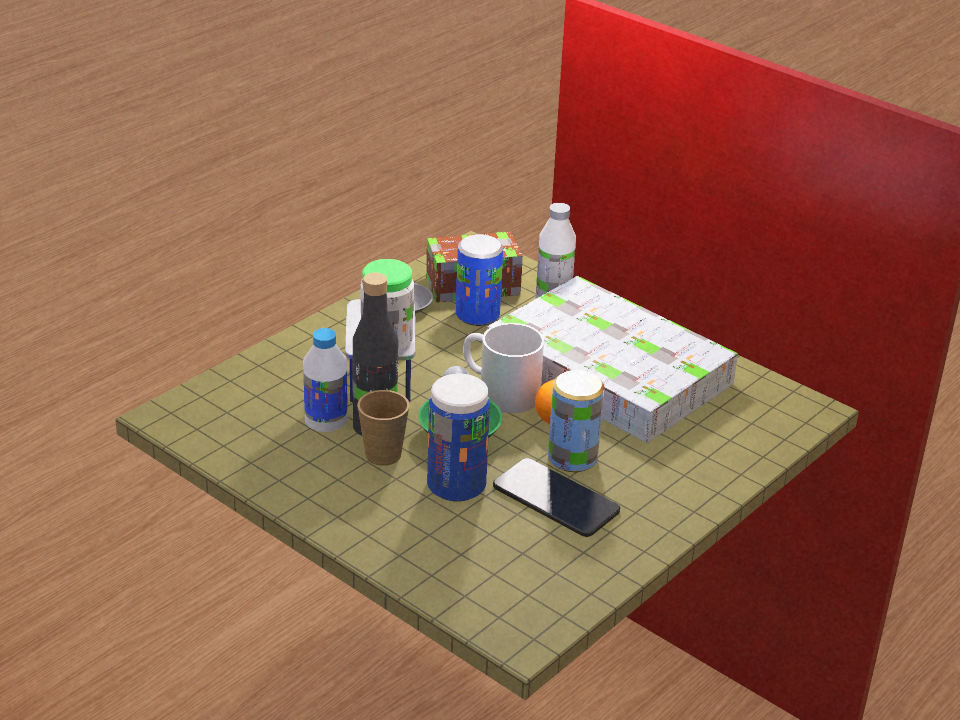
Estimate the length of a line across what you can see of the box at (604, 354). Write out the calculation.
Actual size ≈ 30.5 cm
Opposite edges: (516, 310), (703, 404)
Size in the image = √((703 − 516)² + (404 − 310)²) = 209 px
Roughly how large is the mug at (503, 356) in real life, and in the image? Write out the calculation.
Actual size ≈ 12.3 cm
Opposite edges: (503, 324), (503, 412)
Size in the image = 412 − 324 = 88 px
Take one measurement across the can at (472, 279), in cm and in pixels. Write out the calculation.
Actual size ≈ 6.4 cm
Opposite edges: (457, 279), (501, 281)
Size in the image = √((501 − 457)² + (281 − 279)²) = 44 px
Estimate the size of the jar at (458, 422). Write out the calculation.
Actual size ≈ 16.2 cm
Opposite edges: (457, 500), (459, 374)
Size in the image = √((459 − 457)² + (500 − 374)²) = 126 px
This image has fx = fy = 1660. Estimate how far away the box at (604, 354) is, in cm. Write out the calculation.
Depth = focal length × actual size / size in the image = 1660 × 30.5 / 209 = 242.2 cm
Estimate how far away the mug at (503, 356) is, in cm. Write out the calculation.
Depth = focal length × actual size / size in the image = 1660 × 12.3 / 88 = 232.0 cm
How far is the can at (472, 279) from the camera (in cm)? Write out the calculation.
Depth = focal length × actual size / size in the image = 1660 × 6.4 / 44 = 241.5 cm
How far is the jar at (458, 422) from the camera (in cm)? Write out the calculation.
Depth = focal length × actual size / size in the image = 1660 × 16.2 / 126 = 213.4 cm
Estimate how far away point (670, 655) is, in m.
3.092
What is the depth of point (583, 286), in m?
2.448
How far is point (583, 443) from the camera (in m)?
2.132
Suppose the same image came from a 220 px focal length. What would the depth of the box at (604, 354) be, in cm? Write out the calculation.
Depth = focal length × actual size / size in the image = 220 × 30.5 / 209 = 32.1 cm
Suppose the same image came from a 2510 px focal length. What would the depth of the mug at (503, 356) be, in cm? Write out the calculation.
Depth = focal length × actual size / size in the image = 2510 × 12.3 / 88 = 350.8 cm
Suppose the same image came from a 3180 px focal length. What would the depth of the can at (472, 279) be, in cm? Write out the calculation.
Depth = focal length × actual size / size in the image = 3180 × 6.4 / 44 = 462.5 cm
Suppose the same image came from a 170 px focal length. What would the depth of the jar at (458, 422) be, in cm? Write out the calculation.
Depth = focal length × actual size / size in the image = 170 × 16.2 / 126 = 21.9 cm
